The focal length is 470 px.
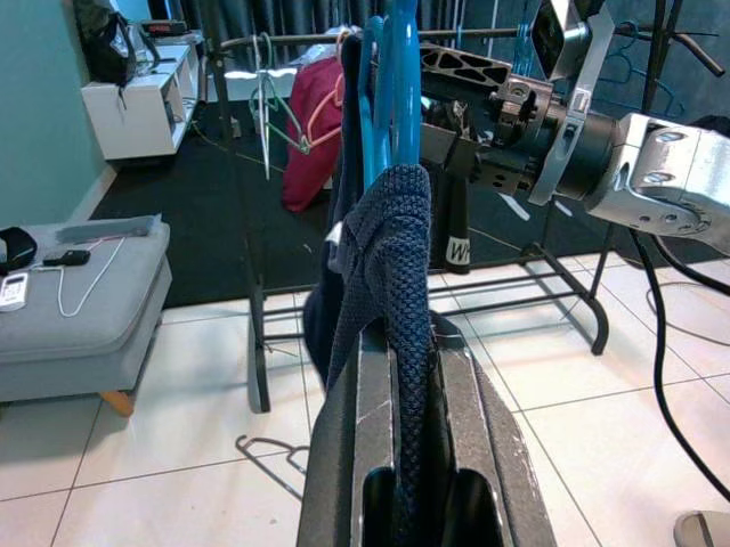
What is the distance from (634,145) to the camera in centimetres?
24.4

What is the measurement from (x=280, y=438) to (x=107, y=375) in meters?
0.399

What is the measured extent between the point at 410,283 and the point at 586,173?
0.208 m

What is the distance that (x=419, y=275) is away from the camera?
8.7 cm

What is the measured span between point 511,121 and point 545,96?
2.2 cm

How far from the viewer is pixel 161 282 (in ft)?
4.021

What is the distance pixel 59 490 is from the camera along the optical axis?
0.951 meters

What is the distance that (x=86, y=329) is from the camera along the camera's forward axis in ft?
3.030

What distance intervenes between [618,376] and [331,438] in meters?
1.346

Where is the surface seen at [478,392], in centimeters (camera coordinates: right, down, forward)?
(1.7, 1.9, 7.4)

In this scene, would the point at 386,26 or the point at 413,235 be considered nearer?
the point at 413,235

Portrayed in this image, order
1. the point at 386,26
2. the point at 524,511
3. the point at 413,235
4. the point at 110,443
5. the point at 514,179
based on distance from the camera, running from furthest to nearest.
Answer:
the point at 110,443 > the point at 514,179 > the point at 386,26 > the point at 413,235 > the point at 524,511

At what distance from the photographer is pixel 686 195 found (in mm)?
234

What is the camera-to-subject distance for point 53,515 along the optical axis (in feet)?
3.000

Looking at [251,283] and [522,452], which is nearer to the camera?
[522,452]

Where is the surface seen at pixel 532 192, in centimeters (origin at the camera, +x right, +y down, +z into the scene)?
(9.1, -4.4, 25.8)

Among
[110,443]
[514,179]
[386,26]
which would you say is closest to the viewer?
[386,26]

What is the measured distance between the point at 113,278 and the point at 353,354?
111.9cm

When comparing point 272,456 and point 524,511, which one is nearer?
point 524,511

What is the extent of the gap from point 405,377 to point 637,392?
1.311 meters

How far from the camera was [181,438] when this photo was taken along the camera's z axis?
3.454 feet

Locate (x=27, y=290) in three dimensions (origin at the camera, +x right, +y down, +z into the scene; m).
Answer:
(-0.724, 0.041, 0.977)

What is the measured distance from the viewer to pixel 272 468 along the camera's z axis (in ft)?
3.327
